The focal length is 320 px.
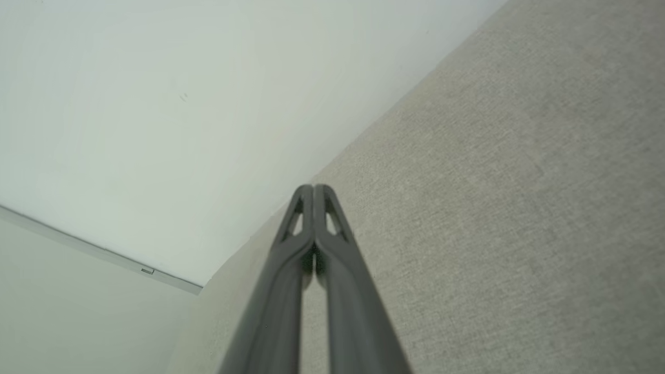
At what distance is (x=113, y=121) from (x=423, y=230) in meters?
0.702

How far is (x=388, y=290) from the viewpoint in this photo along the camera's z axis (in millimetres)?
248

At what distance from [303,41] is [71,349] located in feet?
3.249

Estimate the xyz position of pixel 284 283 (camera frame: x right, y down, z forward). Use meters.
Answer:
(-0.011, 0.021, 0.069)

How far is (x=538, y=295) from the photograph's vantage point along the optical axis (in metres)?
0.172

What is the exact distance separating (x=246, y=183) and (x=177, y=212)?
0.234 m

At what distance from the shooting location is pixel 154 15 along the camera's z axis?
51.5 cm

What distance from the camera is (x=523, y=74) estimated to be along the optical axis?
257 millimetres

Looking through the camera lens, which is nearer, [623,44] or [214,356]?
[623,44]

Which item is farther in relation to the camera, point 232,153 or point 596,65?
point 232,153

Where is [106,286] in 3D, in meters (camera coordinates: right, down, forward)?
(-0.694, 0.307, 0.925)

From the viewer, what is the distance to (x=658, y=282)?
0.139 meters

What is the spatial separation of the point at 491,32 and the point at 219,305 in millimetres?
561

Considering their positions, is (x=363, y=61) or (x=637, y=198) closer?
(x=637, y=198)

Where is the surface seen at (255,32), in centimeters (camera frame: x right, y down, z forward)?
(-13.2, -26.8, 53.1)

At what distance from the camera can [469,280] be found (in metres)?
0.205

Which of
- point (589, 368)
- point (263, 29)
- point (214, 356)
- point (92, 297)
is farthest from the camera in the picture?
point (92, 297)

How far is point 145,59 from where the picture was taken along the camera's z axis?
56.4cm

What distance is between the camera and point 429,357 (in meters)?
0.200

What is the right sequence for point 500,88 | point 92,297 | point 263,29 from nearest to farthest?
1. point 500,88
2. point 263,29
3. point 92,297

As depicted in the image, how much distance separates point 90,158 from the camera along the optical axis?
72.0 centimetres

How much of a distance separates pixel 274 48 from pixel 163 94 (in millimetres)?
252

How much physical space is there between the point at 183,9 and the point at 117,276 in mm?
858
